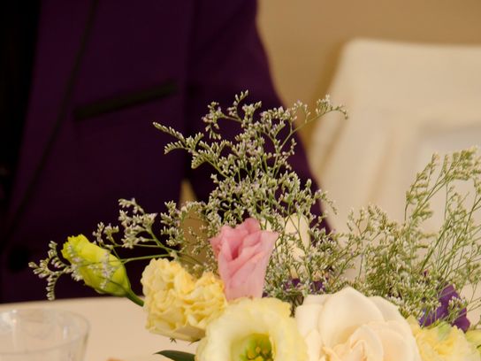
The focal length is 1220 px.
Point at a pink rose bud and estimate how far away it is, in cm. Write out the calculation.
Pixel: (243, 257)
Edges: (239, 297), (247, 218)
Apparent size = √((247 - 239)² + (297 - 218)²) = 79 px
Actual size ≈ 4.7 cm
Distance from the camera = focal length × actual size / apparent size = 1220 × 4.7 / 79 = 72.6 cm
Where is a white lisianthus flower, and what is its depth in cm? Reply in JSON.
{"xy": [250, 357], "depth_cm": 71.4}
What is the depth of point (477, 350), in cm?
75.6
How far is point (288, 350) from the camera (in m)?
0.688
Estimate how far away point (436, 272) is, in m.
0.762
